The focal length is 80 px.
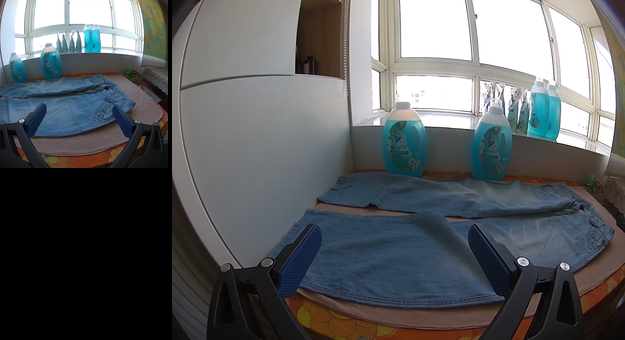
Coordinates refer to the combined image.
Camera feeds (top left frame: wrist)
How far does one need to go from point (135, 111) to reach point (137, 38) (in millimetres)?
1948

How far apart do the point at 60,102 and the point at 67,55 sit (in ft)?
1.369

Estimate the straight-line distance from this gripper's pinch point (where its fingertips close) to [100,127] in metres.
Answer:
0.174

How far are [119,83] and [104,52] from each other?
329 mm

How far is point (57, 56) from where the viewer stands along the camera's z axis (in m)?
0.549

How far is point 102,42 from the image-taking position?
1.399m

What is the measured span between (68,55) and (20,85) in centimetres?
46.9

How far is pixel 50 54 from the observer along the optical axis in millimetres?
517

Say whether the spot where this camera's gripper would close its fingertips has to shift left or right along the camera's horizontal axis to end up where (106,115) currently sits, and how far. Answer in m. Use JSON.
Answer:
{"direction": "right", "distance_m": 0.090}

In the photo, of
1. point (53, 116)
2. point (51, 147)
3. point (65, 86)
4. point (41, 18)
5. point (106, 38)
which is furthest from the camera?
point (106, 38)

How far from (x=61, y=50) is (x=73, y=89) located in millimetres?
516

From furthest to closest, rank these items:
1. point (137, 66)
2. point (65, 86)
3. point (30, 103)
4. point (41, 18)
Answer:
point (41, 18), point (137, 66), point (65, 86), point (30, 103)

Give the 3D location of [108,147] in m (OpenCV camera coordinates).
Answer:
(0.075, 0.187, 0.171)

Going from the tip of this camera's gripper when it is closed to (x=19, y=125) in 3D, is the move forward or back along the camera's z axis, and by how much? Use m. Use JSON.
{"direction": "back", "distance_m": 0.080}

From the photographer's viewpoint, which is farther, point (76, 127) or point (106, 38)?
point (106, 38)

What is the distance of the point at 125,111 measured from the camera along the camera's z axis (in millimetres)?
272

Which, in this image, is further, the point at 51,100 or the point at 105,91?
the point at 105,91

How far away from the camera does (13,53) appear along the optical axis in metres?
0.417

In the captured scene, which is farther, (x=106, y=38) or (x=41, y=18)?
(x=106, y=38)

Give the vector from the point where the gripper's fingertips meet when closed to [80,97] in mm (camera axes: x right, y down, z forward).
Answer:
(-7, 33, 256)

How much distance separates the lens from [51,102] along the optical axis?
1.156ft

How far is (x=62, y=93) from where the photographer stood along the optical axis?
0.401 meters

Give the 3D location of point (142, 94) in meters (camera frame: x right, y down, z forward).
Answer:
(0.371, 0.071, 0.406)

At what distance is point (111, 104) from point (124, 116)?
252 millimetres

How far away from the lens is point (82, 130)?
22.1 centimetres

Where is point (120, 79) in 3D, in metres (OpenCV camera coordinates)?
(0.309, -0.040, 0.619)

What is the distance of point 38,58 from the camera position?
570mm
